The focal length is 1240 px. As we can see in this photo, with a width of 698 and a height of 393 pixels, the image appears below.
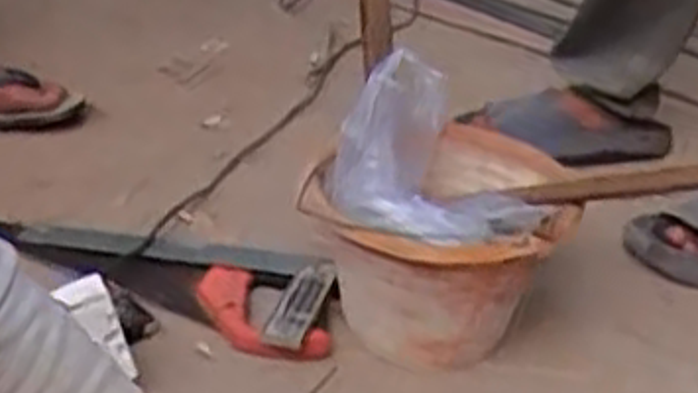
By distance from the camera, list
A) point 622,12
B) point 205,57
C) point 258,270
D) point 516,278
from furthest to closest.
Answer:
point 205,57 → point 622,12 → point 258,270 → point 516,278

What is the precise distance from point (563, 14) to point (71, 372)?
1677 millimetres

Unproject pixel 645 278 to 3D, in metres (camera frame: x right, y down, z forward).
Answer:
(0.311, 0.085, 1.312)

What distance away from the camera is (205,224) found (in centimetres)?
134.0

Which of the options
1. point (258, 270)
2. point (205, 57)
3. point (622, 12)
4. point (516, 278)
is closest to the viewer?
point (516, 278)

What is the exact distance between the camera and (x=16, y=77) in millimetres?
1524

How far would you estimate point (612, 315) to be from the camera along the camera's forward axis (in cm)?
124.4

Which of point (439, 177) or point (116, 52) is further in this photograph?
point (116, 52)

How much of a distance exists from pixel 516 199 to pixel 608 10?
0.421 metres

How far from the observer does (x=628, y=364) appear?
118.5 cm

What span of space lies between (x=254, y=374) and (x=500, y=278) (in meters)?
0.248

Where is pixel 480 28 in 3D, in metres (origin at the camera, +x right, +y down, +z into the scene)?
(0.214, -0.273, 2.006)

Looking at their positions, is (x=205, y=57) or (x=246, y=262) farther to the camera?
(x=205, y=57)

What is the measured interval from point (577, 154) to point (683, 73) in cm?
40.4

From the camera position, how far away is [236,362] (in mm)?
1164

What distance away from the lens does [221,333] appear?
1.181m

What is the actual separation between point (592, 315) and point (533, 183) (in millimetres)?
157

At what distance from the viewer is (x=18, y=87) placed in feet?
4.977

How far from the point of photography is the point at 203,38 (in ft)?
6.180

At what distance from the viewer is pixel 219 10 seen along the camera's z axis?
1967 mm

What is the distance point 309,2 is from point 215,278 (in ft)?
2.660

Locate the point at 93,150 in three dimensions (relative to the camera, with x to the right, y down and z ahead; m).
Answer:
(-0.314, -0.057, 1.523)

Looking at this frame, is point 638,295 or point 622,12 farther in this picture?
point 622,12
